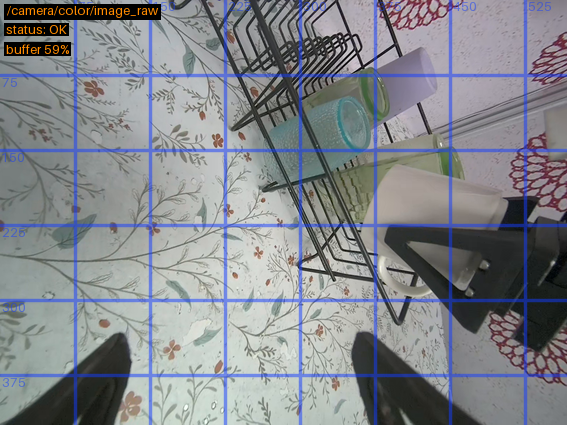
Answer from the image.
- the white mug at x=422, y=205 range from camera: 0.213 m
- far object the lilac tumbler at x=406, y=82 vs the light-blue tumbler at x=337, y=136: The lilac tumbler
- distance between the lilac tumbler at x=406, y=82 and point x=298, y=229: 0.236 m
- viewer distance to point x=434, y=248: 0.205 m
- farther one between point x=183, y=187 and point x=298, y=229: Point x=298, y=229
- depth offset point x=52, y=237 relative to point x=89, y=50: -0.036 m
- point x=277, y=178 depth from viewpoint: 0.320 m
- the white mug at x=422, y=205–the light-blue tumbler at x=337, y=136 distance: 0.089 m
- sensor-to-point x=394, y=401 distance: 0.078 m
